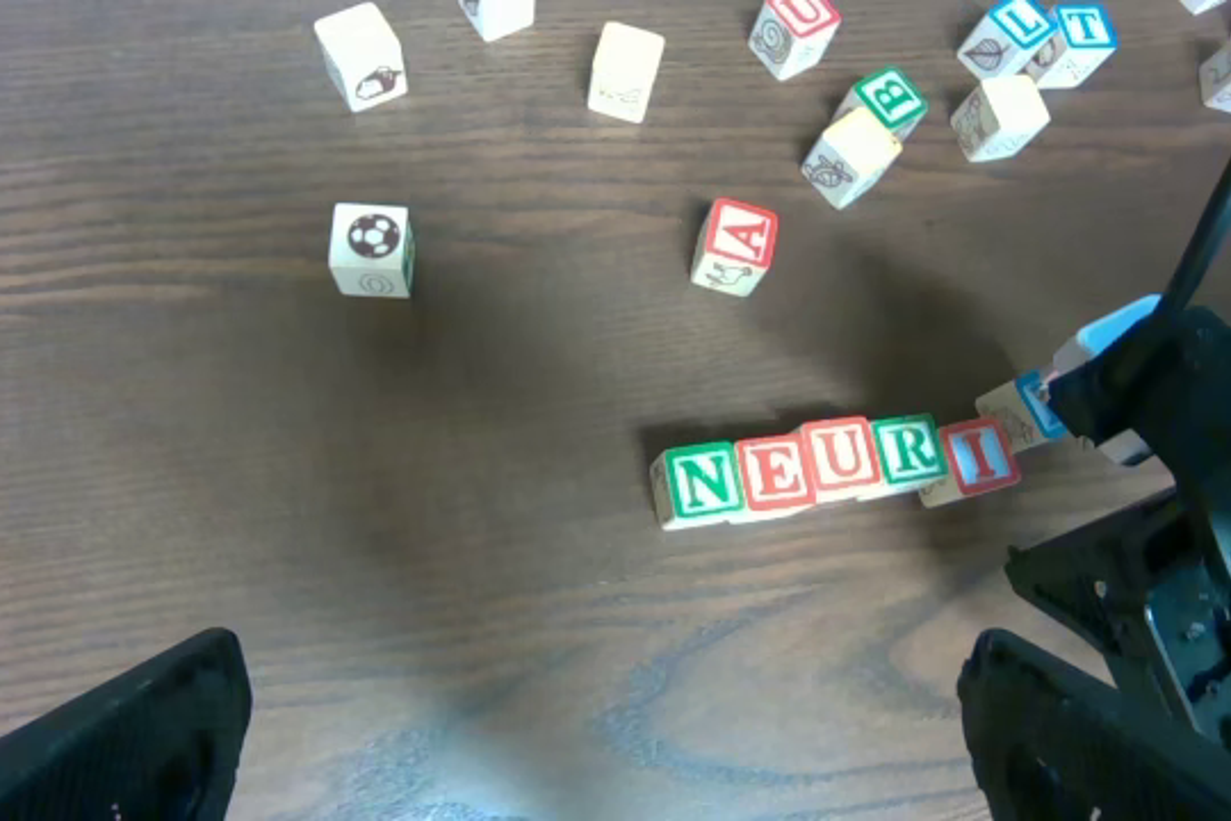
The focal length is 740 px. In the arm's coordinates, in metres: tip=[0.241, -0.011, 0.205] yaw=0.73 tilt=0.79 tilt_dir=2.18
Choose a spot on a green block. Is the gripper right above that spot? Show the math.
Green block: at (696, 470)
Going straight down, the gripper lands at: (528, 666)
Gap right in the image ≈ 0.063 m
Gap up in the image ≈ 0.075 m
Image right, in the arm's axes = (cos(yaw), sin(yaw)) = (cos(0.73), sin(0.73)) = (0.745, 0.667)
Image up, in the arm's axes = (-sin(yaw), cos(yaw)) = (-0.667, 0.745)
Move = gap right × image right + gap up × image up = 0.063 × (0.745, 0.667) + 0.075 × (-0.667, 0.745) = (-0.003, 0.098) m
Goal = tip + move = (0.241, -0.011) + (-0.003, 0.098) = (0.238, 0.087) m
Distance to move = √((-0.003)² + 0.098²) = 0.098 m
Lined up (within 0.02 m)? 0.098 ≥ 0.02, so no
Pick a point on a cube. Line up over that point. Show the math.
Cube: at (372, 240)
Going straight down, the gripper lands at: (528, 666)
Gap right in the image ≈ -0.073 m
Gap up in the image ≈ 0.167 m
Image right, in the arm's axes = (cos(yaw), sin(yaw)) = (cos(0.73), sin(0.73)) = (0.745, 0.667)
Image up, in the arm's axes = (-sin(yaw), cos(yaw)) = (-0.667, 0.745)
Move = gap right × image right + gap up × image up = -0.073 × (0.745, 0.667) + 0.167 × (-0.667, 0.745) = (-0.166, 0.076) m
Goal = tip + move = (0.241, -0.011) + (-0.166, 0.076) = (0.075, 0.065) m
Distance to move = √((-0.166)² + 0.076²) = 0.183 m
Lined up to begin with (within 0.02 m)? 0.183 ≥ 0.02, so no
